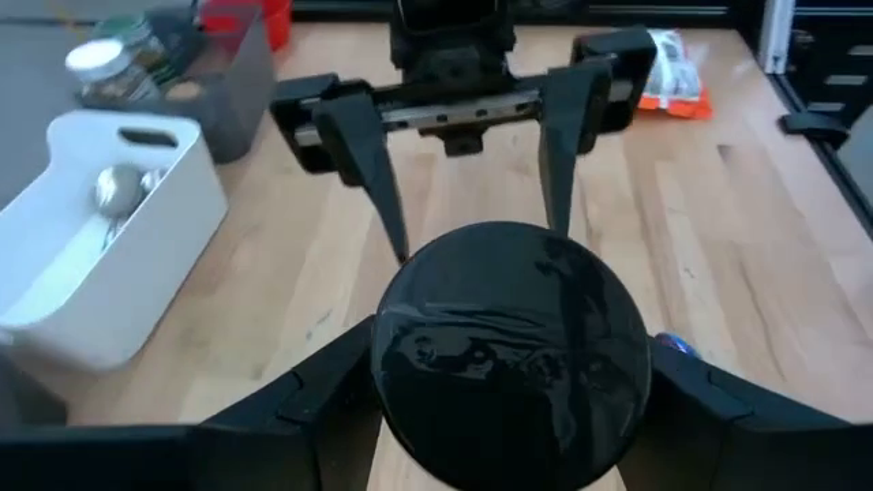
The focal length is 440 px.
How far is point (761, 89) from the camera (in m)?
0.50
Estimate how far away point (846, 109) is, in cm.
63.9
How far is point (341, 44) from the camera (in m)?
0.60
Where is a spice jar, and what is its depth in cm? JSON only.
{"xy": [101, 66], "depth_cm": 37.2}
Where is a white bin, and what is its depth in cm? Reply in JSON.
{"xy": [86, 295], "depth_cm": 26.9}
